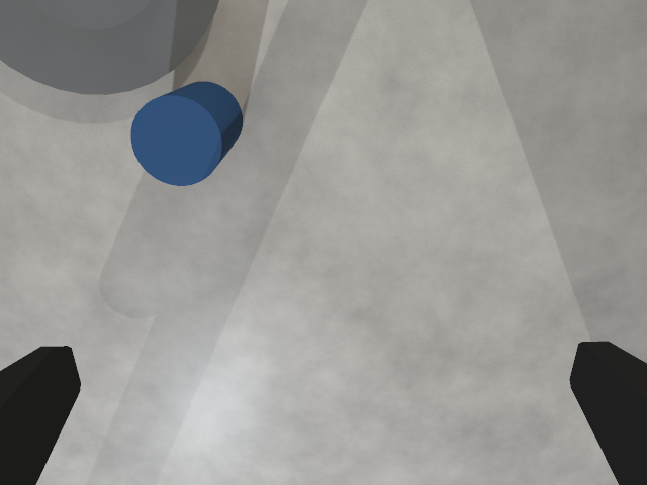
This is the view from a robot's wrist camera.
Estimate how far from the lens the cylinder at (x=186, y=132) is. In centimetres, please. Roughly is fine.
about 30 cm
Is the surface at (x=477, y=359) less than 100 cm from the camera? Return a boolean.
true
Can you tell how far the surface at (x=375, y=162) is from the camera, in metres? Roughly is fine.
about 0.39 m
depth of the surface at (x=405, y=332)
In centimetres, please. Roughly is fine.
about 45 cm
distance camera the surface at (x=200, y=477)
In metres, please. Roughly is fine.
about 0.52 m
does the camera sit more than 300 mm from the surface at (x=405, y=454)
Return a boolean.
true
